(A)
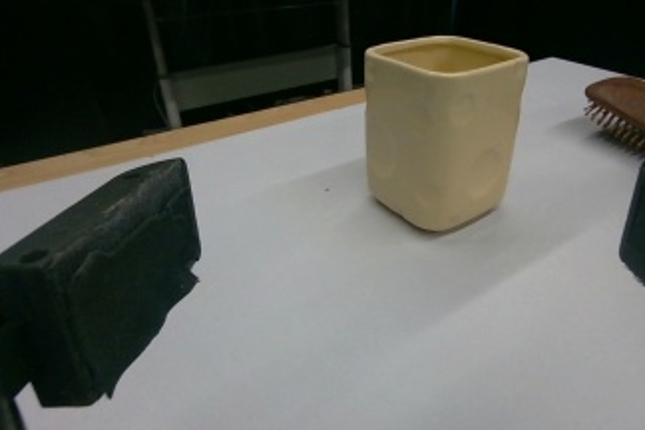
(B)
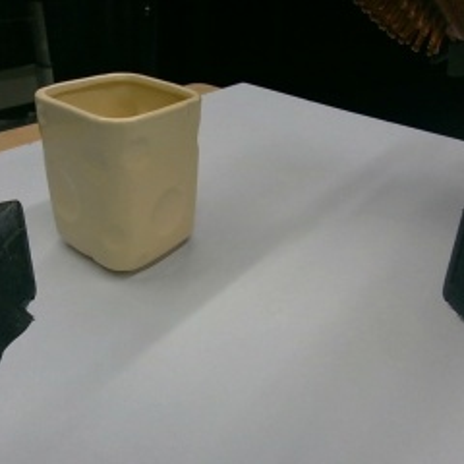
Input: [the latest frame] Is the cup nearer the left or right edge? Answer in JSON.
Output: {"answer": "left"}
